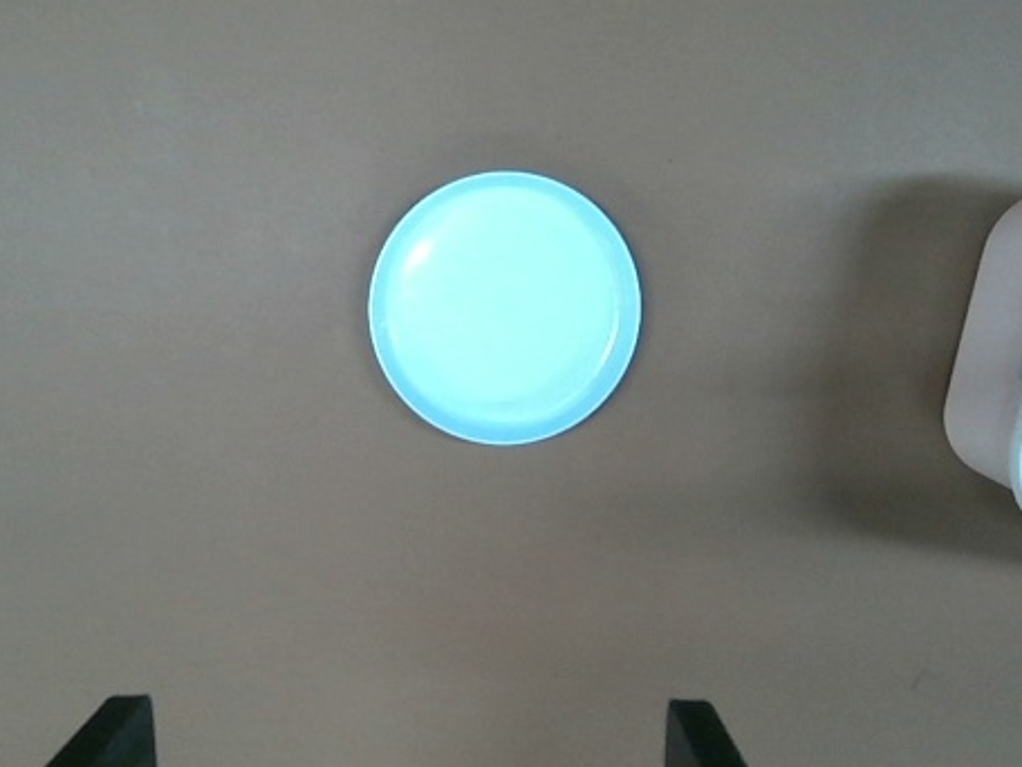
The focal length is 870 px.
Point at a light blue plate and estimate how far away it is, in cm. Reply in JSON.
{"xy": [505, 303], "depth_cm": 60.5}
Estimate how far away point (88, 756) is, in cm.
12.6
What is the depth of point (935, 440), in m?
0.61
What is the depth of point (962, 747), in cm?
65.0
